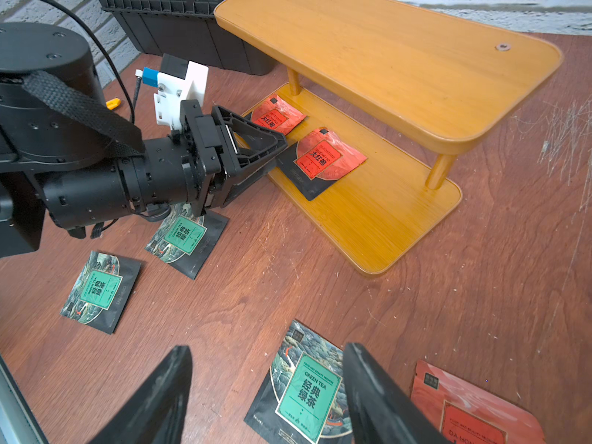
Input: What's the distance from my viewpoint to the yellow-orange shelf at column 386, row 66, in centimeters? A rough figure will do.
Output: I'd say 18 centimeters.
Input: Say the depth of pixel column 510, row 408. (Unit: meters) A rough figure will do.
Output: It's roughly 0.21 meters from the lens.
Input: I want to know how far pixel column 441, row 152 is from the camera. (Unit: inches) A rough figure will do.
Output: It's roughly 6 inches from the lens.
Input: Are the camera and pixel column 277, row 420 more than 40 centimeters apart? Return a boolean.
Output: False
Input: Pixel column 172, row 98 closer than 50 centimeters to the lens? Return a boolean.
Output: True
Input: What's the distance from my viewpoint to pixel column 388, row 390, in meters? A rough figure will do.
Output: Estimated at 0.08 meters.
